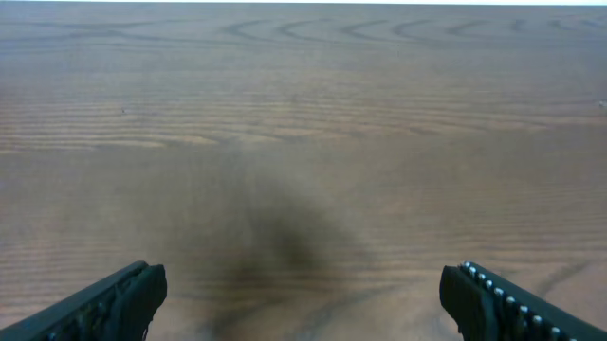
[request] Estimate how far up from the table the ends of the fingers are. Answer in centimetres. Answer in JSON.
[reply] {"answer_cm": 18.5}
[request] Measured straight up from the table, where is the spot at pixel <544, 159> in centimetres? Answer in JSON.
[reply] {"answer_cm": 0.0}
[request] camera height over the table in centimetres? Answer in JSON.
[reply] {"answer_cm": 28.1}
